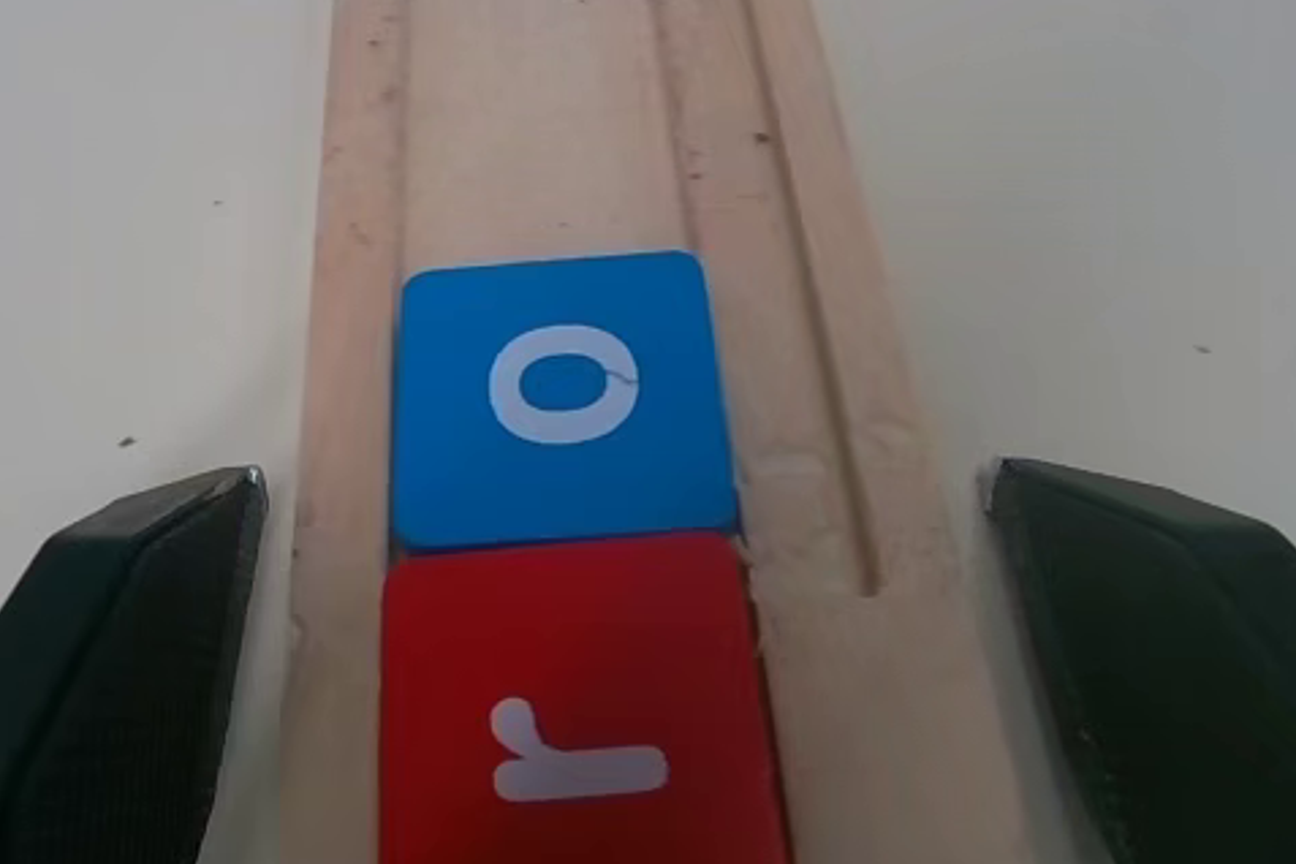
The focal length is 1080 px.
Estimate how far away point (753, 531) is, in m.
0.101
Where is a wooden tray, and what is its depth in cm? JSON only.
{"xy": [580, 58], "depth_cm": 13.6}
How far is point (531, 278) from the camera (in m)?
0.109
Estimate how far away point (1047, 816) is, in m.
0.096
